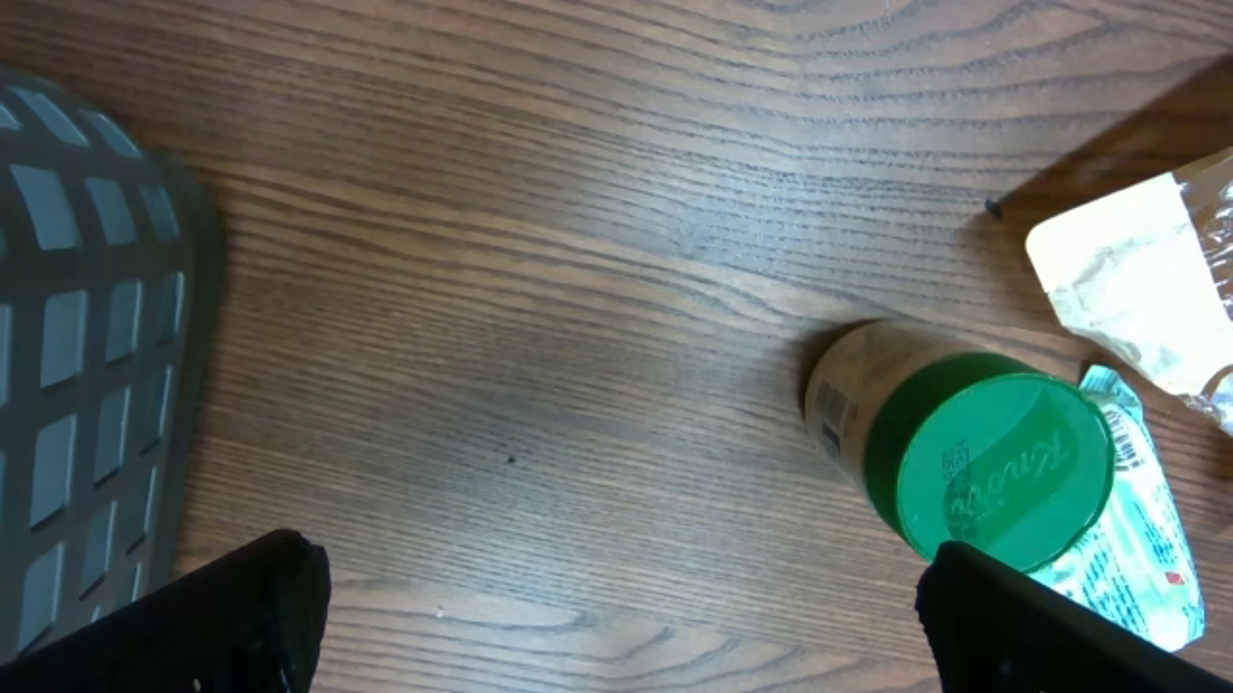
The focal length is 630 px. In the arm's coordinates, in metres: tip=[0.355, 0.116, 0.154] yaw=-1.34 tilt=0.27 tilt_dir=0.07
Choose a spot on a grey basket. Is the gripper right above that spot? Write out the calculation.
Grey basket: pixel (108, 230)
Spot straight below the gripper: (599, 355)
Error right in the picture ≈ -0.126 m
Error up in the picture ≈ 0.049 m
Picture right, in the arm's axes = (cos(yaw), sin(yaw)) = (cos(-1.34), sin(-1.34)) = (0.229, -0.973)
Picture up, in the arm's axes = (-sin(yaw), cos(yaw)) = (0.973, 0.229)
Move = error right × picture right + error up × picture up = -0.126 × (0.229, -0.973) + 0.049 × (0.973, 0.229) = (0.019, 0.134) m
New position = tip + move = (0.355, 0.116) + (0.019, 0.134) = (0.374, 0.250) m
Distance to move = √(0.019² + 0.134²) = 0.135 m
Lined up (within 0.02 m)? 0.135 ≥ 0.02, so no
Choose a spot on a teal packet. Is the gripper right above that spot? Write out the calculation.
Teal packet: pixel (1124, 574)
Spot straight below the gripper: (599, 355)
Error right in the picture ≈ 0.212 m
Error up in the picture ≈ -0.085 m
Picture right, in the arm's axes = (cos(yaw), sin(yaw)) = (cos(-1.34), sin(-1.34)) = (0.229, -0.973)
Picture up, in the arm's axes = (-sin(yaw), cos(yaw)) = (0.973, 0.229)
Move = error right × picture right + error up × picture up = 0.212 × (0.229, -0.973) + (-0.085) × (0.973, 0.229) = (-0.034, -0.226) m
New position = tip + move = (0.355, 0.116) + (-0.034, -0.226) = (0.321, -0.110) m
Distance to move = √((-0.034)² + (-0.226)²) = 0.229 m
Lined up (within 0.02 m)? 0.229 ≥ 0.02, so no
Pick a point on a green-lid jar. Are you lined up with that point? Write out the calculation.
Green-lid jar: pixel (970, 439)
Spot straight below the gripper: (599, 355)
Error right in the picture ≈ 0.105 m
Error up in the picture ≈ -0.007 m
Picture right, in the arm's axes = (cos(yaw), sin(yaw)) = (cos(-1.34), sin(-1.34)) = (0.229, -0.973)
Picture up, in the arm's axes = (-sin(yaw), cos(yaw)) = (0.973, 0.229)
Move = error right × picture right + error up × picture up = 0.105 × (0.229, -0.973) + (-0.007) × (0.973, 0.229) = (0.017, -0.104) m
New position = tip + move = (0.355, 0.116) + (0.017, -0.104) = (0.372, 0.012) m
Distance to move = √(0.017² + (-0.104)²) = 0.105 m
Lined up (within 0.02 m)? 0.105 ≥ 0.02, so no
